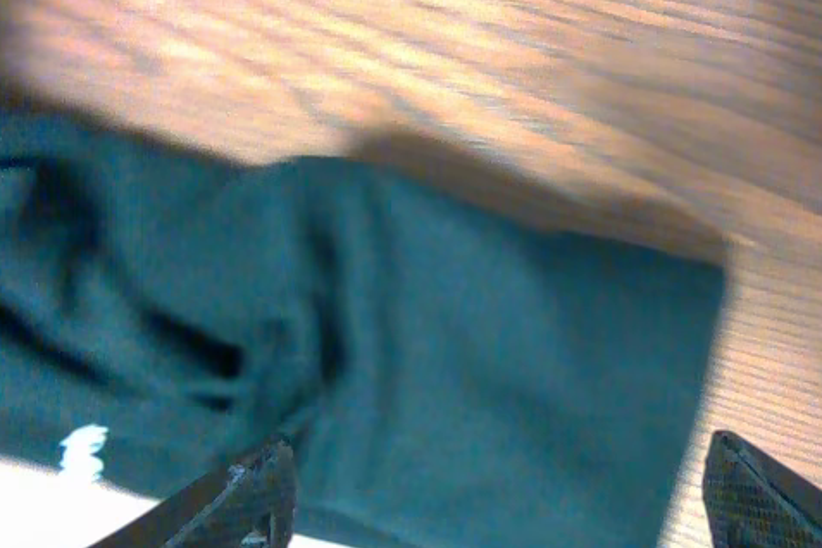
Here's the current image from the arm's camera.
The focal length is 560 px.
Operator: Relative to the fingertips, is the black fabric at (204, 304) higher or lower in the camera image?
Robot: In the camera image, the black fabric at (204, 304) appears higher than the fingertips.
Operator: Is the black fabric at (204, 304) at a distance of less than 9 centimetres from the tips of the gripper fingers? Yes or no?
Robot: No.
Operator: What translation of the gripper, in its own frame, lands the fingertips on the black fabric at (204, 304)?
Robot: You'd move 12.6 centimetres to the left, 4.0 centimetres down and 13.8 centimetres forward.
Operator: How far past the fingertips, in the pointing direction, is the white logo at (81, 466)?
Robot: 11.6 centimetres from the fingertips.
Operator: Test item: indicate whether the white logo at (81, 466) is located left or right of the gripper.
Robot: I'd say left.
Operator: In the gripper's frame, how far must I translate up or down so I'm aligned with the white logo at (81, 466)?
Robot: For the arm to point straight at the white logo at (81, 466), its up/down shift in the end effector's frame is 11.0 centimetres down.
